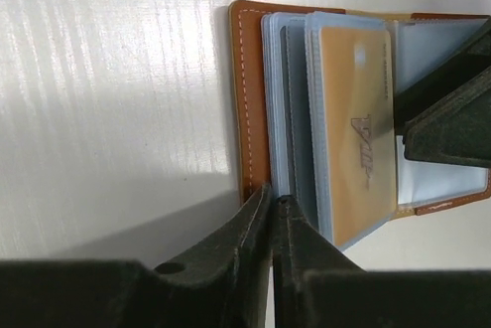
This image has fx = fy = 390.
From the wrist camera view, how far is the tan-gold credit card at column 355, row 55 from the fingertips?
0.070 meters, roughly.

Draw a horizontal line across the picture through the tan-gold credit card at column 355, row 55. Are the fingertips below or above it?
In the picture, the fingertips are below the tan-gold credit card at column 355, row 55.

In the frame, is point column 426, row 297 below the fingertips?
Yes.

